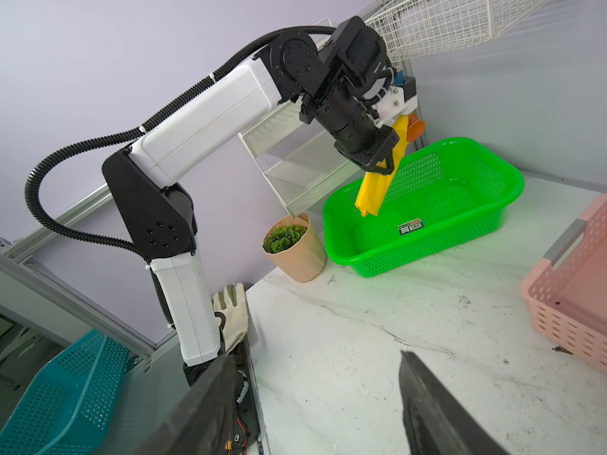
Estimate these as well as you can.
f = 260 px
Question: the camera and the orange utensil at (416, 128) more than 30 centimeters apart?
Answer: Yes.

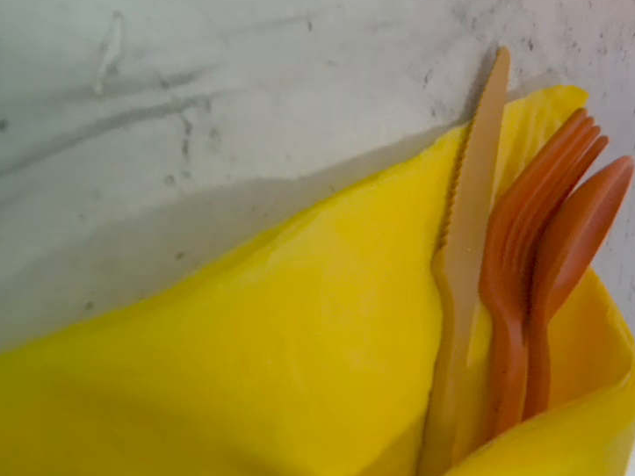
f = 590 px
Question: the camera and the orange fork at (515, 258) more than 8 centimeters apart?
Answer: Yes.

